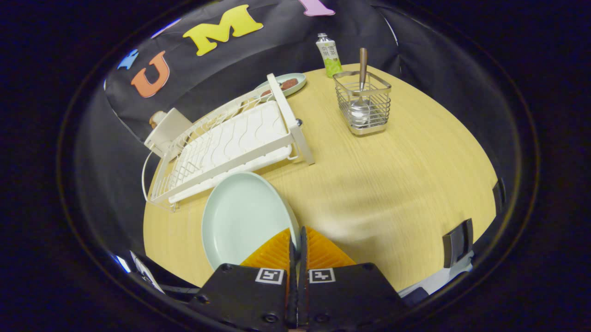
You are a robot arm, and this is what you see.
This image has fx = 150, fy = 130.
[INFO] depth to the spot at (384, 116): 20.3 cm
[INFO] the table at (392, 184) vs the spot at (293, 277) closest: the spot at (293, 277)
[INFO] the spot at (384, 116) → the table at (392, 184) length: 12.8 cm
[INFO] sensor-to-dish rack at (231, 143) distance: 33.5 cm
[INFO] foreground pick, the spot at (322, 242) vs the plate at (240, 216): the spot at (322, 242)
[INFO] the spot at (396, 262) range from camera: 11.4 cm
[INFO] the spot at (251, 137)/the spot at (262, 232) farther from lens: the spot at (251, 137)
